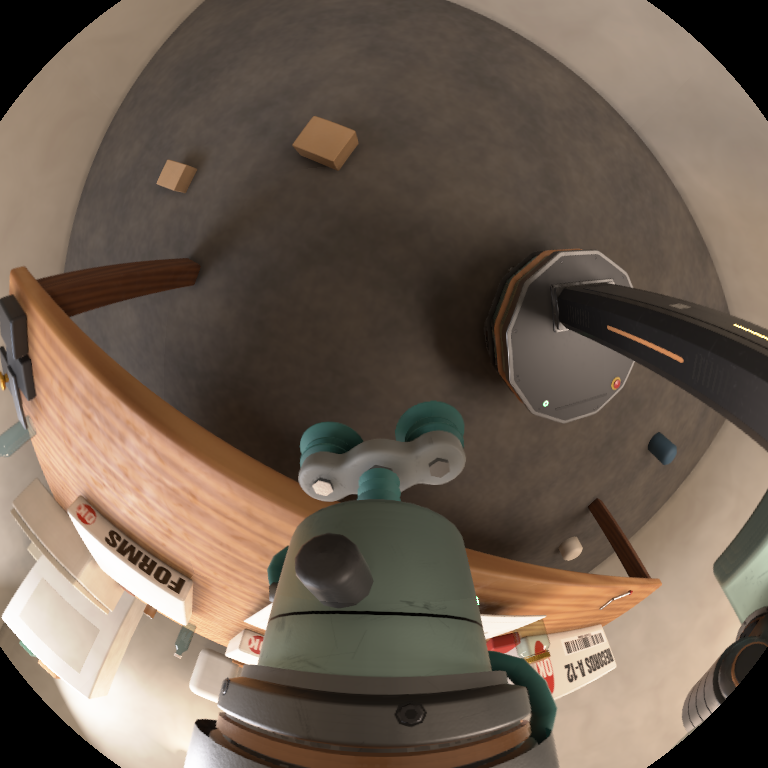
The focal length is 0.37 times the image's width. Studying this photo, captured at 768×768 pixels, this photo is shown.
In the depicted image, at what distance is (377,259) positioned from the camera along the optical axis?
0.86 m

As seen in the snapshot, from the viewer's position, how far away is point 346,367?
3.319 feet

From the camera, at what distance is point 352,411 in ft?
3.55

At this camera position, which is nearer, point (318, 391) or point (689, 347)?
point (689, 347)

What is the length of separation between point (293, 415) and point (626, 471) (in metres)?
1.94

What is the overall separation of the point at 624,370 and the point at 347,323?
99.6cm

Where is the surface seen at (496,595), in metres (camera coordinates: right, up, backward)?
(0.213, -0.401, -0.395)

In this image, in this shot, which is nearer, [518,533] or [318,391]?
[318,391]

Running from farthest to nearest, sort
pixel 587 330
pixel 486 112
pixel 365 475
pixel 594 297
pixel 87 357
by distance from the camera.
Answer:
pixel 486 112 → pixel 587 330 → pixel 594 297 → pixel 87 357 → pixel 365 475

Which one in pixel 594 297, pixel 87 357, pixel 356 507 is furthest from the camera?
pixel 594 297

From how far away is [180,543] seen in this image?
366mm

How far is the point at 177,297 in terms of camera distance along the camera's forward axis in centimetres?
90.2

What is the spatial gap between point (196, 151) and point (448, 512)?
202.0cm

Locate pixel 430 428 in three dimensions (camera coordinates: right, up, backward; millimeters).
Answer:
(19, -18, -111)

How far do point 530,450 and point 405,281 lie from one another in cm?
92.4

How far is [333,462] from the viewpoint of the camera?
108mm

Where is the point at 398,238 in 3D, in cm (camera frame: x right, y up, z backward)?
(4.7, 47.4, -82.9)

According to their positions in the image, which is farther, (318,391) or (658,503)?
(658,503)

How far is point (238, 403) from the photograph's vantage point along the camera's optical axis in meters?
1.08

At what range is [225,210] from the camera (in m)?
0.78

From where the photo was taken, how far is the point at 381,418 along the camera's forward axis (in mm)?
1092

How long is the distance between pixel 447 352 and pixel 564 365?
41.2 centimetres

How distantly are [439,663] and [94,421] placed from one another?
515mm
